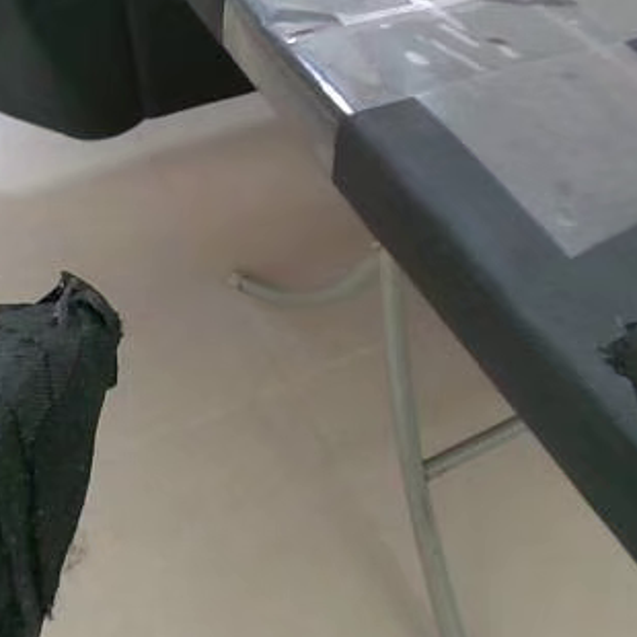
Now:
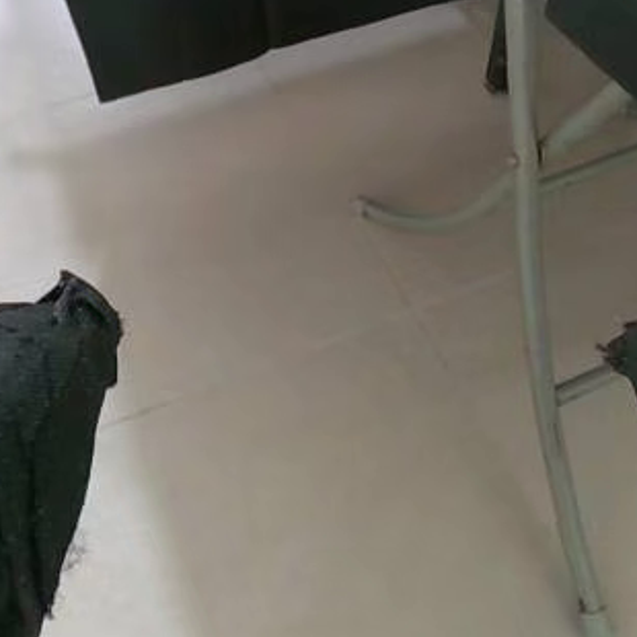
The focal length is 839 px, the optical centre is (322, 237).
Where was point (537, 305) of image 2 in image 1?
[403, 383]
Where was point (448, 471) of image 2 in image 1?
[323, 550]
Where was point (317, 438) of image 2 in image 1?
[190, 522]
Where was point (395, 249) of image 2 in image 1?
[271, 323]
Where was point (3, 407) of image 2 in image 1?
on the gripper
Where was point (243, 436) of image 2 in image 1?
[113, 523]
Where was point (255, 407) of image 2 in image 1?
[126, 492]
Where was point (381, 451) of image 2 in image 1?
[255, 532]
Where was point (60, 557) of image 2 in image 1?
on the gripper
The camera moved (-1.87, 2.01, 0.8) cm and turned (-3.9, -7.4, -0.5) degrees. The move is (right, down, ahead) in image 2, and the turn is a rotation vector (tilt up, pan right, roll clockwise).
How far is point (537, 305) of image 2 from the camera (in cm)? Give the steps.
In image 1: (403, 383)
Lens distortion: small
Without the rotation = (403, 383) rotated by (3.9, 7.4, 0.5) degrees = (512, 328)
Shift in x = 512 - 537 = -25 px
Pixels from centre = 512 - 322 = 190 px
Depth = (focal length · move right - pixels from centre · move ahead) / shift = (839 · (-1.87) - 190 · 0.8) / (-25) = (-1568.93 - 152) / (-25) = -1720.93 / (-25) = 68.8 cm
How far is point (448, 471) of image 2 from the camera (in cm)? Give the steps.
In image 1: (323, 550)
Lens distortion: small
Without the rotation = (323, 550) rotated by (3.9, 7.4, 0.5) degrees = (428, 489)
Shift in x = 428 - 448 = -20 px
Pixels from centre = 428 - 322 = 106 px
Depth = (focal length · move right - pixels from centre · move ahead) / shift = (839 · (-1.87) - 106 · 0.8) / (-20) = (-1568.93 - 84.8) / (-20) = -1653.73 / (-20) = 82.7 cm
